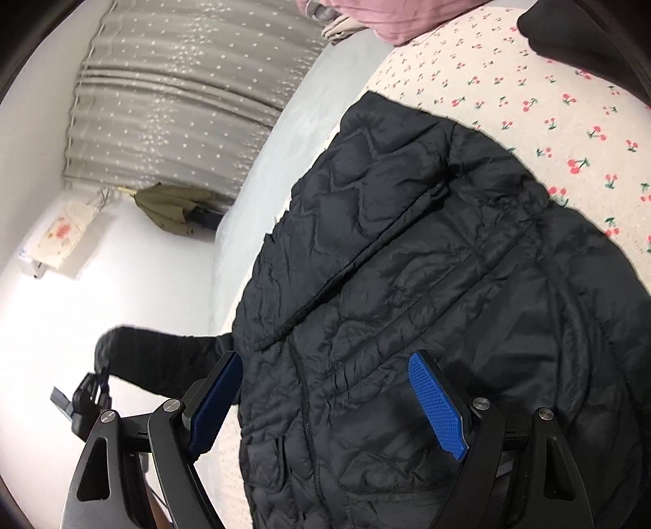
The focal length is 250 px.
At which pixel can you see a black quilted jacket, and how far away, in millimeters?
(407, 265), 180 millimeters

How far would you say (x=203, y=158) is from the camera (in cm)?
208.1

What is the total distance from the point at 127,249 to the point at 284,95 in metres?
2.029

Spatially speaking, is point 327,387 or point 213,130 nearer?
point 327,387

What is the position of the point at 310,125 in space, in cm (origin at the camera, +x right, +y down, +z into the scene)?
(-3.9, -42.3, 57.8)

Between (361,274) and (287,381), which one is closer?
(361,274)

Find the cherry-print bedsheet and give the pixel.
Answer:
(529, 101)

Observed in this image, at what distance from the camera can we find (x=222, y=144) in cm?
205.7

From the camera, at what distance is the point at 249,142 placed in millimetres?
2123

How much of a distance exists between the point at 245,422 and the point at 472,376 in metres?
0.431

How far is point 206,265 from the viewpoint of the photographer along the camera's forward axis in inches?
83.01

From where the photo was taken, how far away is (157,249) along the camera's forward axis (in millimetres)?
1908

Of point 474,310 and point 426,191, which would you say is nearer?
point 474,310

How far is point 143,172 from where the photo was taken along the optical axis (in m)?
1.922

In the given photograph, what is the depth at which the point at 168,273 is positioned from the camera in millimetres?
1839

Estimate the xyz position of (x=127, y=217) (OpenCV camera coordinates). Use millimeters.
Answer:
(-2013, -660, 1891)

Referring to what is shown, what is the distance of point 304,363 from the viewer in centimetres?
27.7

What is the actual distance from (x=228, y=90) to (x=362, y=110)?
236.8 cm

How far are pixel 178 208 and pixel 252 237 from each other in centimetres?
177.1
